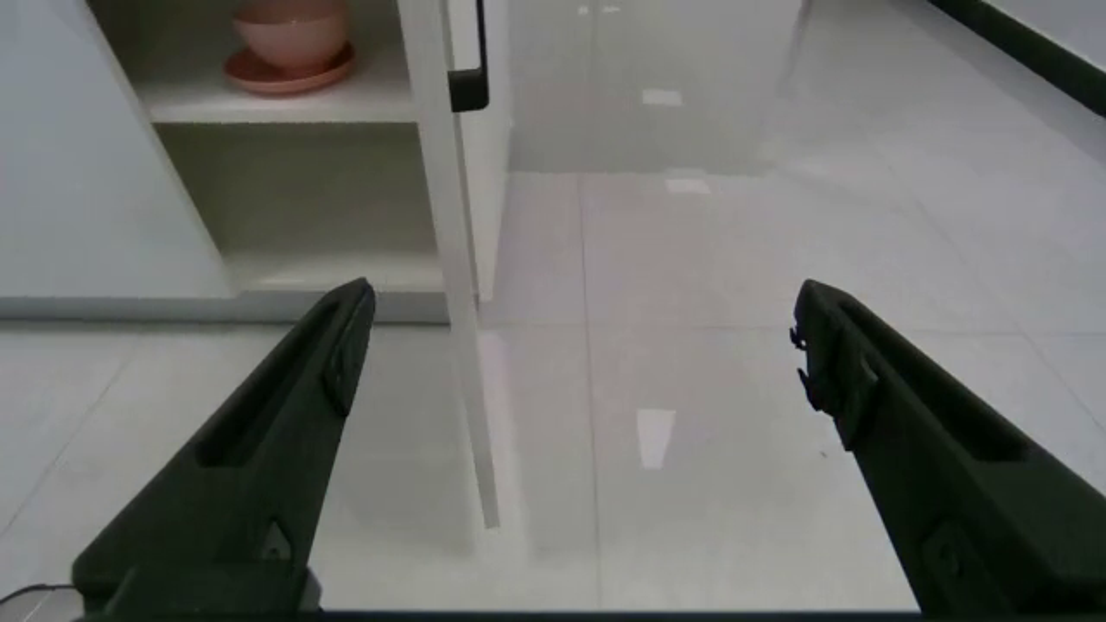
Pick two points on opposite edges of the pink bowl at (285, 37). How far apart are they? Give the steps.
Actual size ≈ 12.4 cm
Opposite edges: (242, 37), (346, 37)
Apparent size = 346 − 242 = 104 px
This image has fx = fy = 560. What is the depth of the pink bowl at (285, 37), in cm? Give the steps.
Depth = focal length × actual size / apparent size = 560 × 12.4 / 104 = 66.8 cm
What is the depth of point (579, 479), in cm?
77.4
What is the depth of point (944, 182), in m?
1.276
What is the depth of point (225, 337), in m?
0.956
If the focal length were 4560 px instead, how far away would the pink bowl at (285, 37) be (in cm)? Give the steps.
Depth = focal length × actual size / apparent size = 4560 × 12.4 / 104 = 543.7 cm
